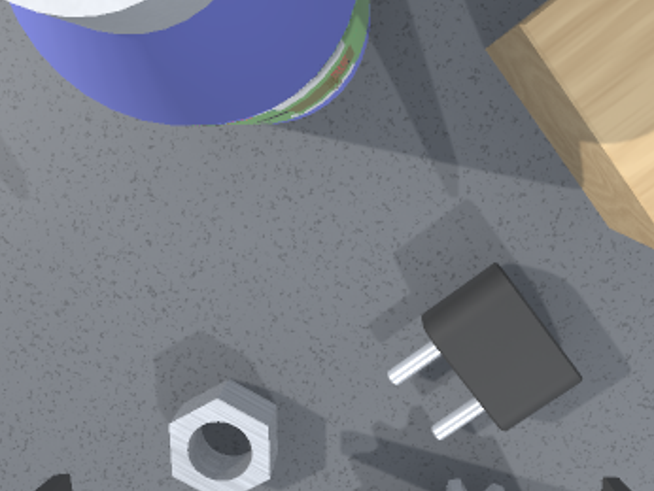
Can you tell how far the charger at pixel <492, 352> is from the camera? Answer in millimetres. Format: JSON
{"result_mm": 158}
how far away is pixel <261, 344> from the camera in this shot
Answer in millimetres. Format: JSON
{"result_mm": 181}
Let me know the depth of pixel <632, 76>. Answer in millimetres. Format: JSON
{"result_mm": 120}
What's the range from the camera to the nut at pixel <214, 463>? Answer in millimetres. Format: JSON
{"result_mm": 182}
